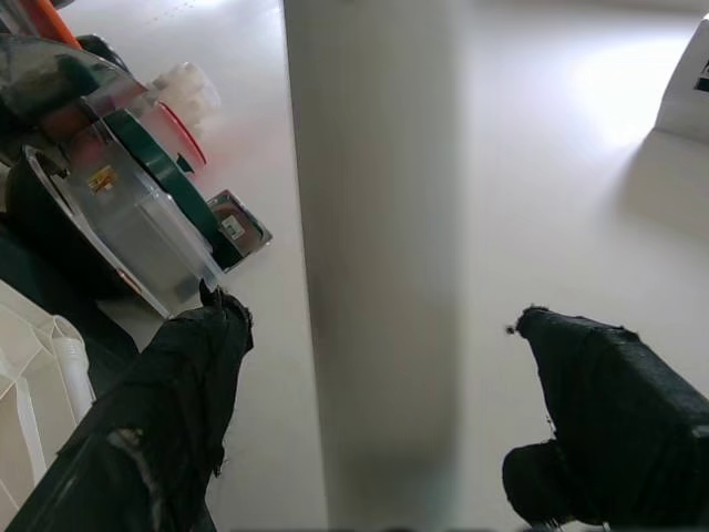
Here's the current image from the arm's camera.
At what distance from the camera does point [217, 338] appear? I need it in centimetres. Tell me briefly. Around 8.6 cm.
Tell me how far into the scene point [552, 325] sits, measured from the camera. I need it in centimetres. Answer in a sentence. Point [552, 325] sits about 9.4 cm away.
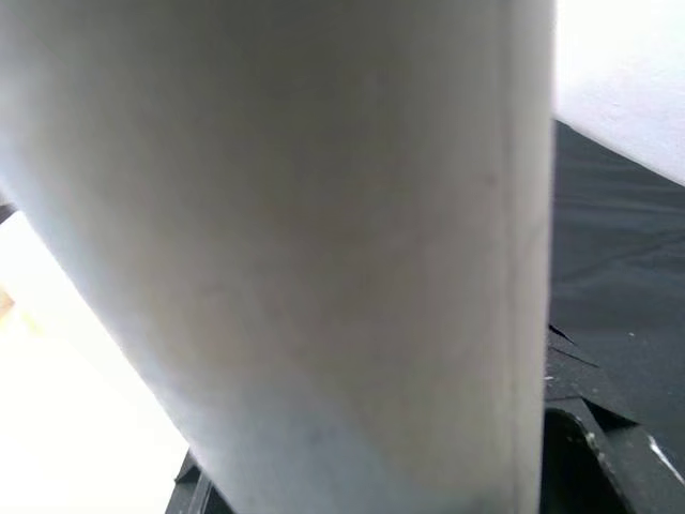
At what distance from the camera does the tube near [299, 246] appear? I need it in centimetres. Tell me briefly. Around 4.6 cm.
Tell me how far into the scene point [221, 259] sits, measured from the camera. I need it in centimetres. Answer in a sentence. Point [221, 259] sits about 4.6 cm away.
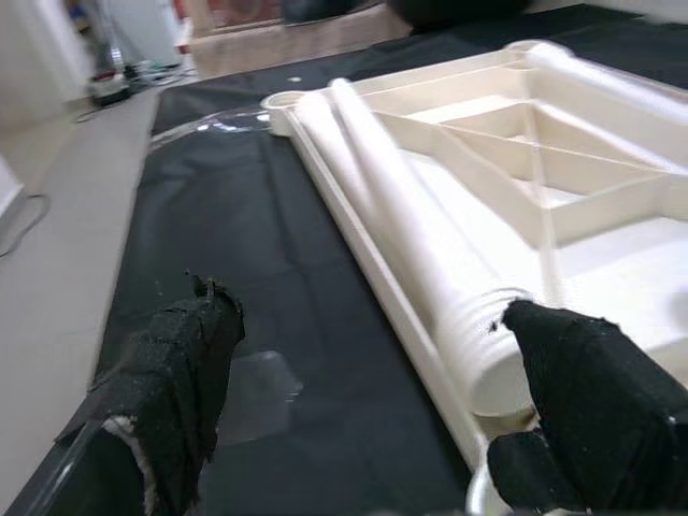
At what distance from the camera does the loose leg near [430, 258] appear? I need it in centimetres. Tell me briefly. Around 22.5 cm.
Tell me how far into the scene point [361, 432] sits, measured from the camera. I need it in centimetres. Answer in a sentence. Point [361, 432] sits about 22.3 cm away.
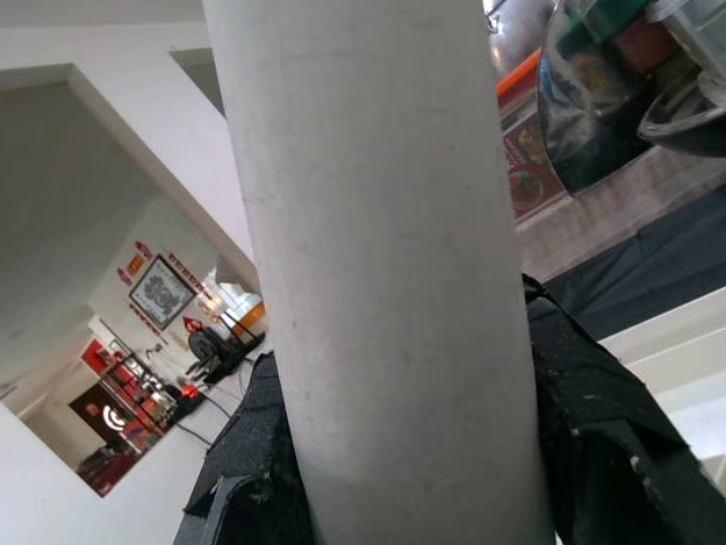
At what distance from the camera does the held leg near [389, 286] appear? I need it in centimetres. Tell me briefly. Around 5.4 cm.
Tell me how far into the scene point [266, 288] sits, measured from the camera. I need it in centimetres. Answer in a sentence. Point [266, 288] sits about 6.2 cm away.
